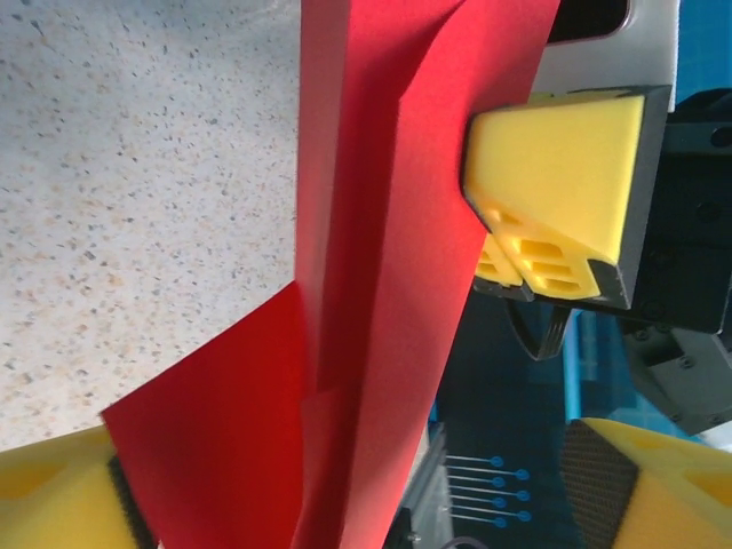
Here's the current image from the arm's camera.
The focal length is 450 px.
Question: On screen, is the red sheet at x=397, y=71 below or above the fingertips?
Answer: In the photo, the red sheet at x=397, y=71 is above the fingertips.

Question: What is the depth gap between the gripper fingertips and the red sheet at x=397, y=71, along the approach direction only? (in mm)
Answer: 7 millimeters more.

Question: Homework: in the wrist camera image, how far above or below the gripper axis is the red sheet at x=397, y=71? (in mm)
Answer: It's 70 millimeters up.

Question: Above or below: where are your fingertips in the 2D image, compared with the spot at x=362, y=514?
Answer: In the 2D image, the fingertips are above the spot at x=362, y=514.

